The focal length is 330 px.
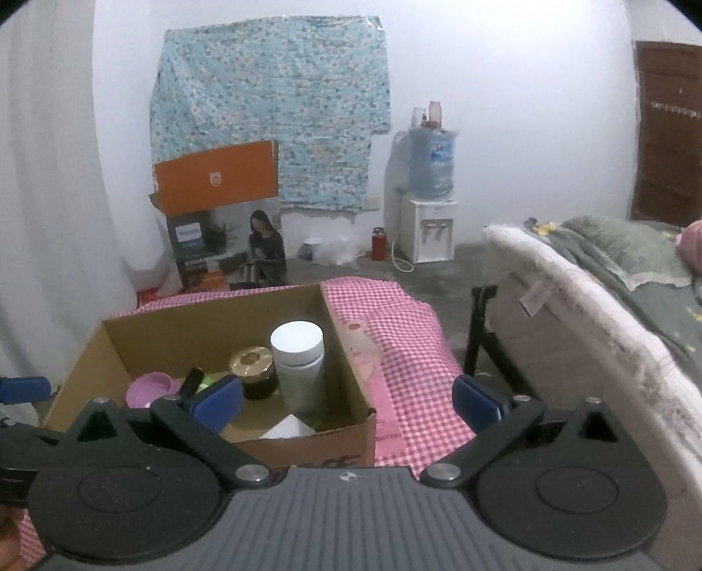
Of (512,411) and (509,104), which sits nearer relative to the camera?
(512,411)

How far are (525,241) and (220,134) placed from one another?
5.155ft

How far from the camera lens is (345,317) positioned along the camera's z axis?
51.3 centimetres

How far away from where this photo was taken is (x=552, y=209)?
1.91m

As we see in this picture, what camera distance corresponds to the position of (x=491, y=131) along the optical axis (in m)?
1.64

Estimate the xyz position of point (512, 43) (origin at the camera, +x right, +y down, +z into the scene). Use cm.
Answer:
(99.6, -156.6, 135.3)

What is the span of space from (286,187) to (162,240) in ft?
2.53

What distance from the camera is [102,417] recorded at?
0.07 meters

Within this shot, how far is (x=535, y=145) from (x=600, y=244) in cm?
153.4

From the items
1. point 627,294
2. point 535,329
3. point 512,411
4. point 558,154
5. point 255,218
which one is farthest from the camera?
point 558,154

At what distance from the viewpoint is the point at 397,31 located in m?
1.32

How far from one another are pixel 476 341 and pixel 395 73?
4.798 feet

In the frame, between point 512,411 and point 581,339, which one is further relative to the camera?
point 581,339

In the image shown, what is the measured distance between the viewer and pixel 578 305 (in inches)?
17.25

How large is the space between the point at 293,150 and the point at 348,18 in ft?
2.71

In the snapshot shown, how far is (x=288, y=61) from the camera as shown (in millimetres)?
1353

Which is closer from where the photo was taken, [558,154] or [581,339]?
[581,339]

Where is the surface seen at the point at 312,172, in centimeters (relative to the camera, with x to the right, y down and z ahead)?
(-20.2, -69.4, 168.3)

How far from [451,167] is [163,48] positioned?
1731 mm

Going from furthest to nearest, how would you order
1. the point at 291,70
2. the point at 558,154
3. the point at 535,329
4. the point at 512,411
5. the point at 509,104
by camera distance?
1. the point at 558,154
2. the point at 509,104
3. the point at 291,70
4. the point at 535,329
5. the point at 512,411

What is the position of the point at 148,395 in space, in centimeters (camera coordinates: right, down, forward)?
(-26.9, 12.8, 36.8)

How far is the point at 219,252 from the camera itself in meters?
1.16

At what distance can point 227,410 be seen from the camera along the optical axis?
0.10 m
